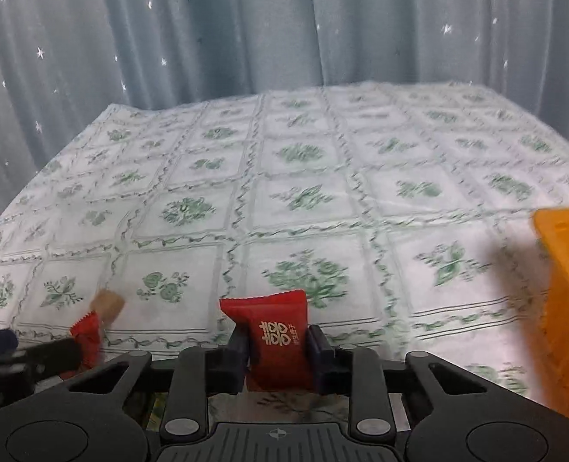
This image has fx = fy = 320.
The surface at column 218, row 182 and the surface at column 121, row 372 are 10.1in apart.
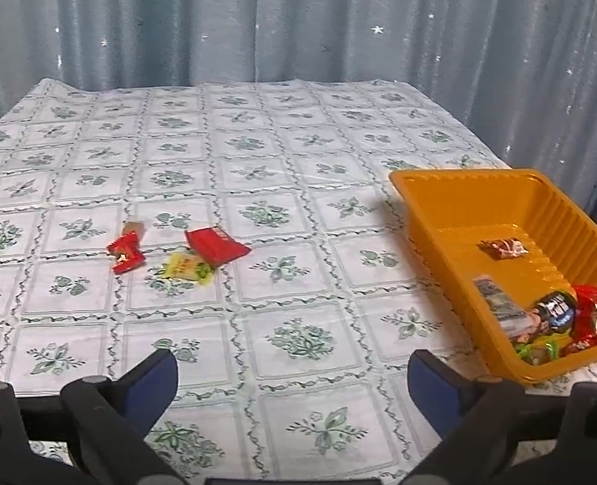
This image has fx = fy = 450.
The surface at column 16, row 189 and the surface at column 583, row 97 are 56.6in apart.
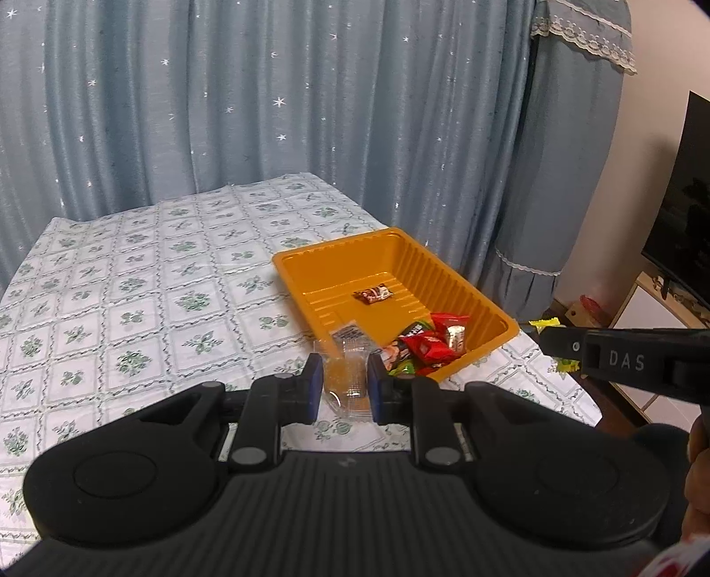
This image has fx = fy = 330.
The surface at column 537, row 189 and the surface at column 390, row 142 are 24.4in apart.
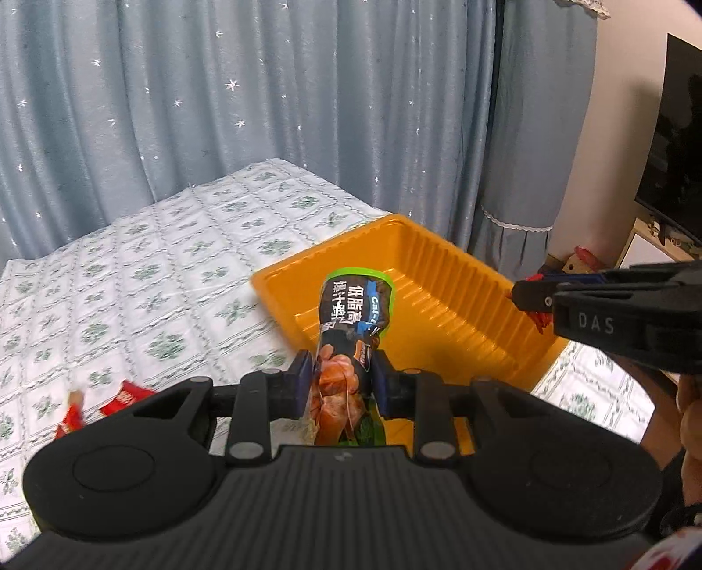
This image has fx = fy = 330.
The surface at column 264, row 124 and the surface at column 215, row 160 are 6.1in apart.
